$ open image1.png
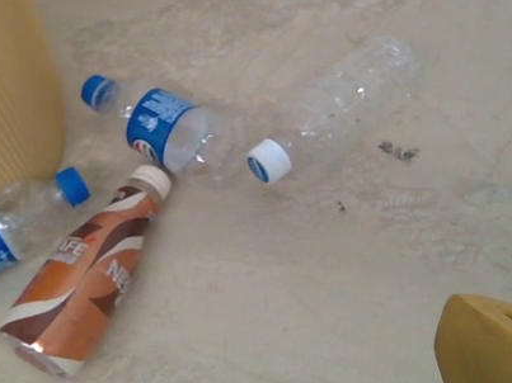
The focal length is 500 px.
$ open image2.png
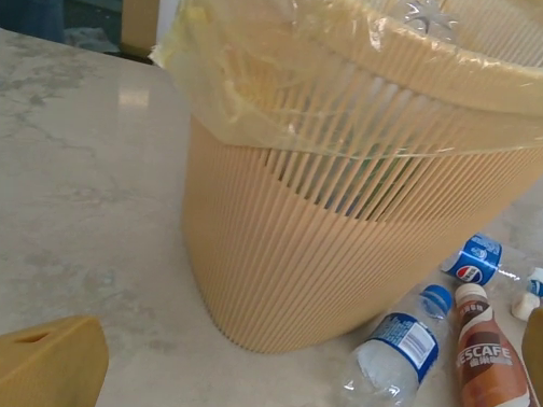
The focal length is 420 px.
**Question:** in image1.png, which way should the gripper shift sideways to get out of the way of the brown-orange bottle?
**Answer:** Right

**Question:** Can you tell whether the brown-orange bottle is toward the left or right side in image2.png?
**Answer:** Right

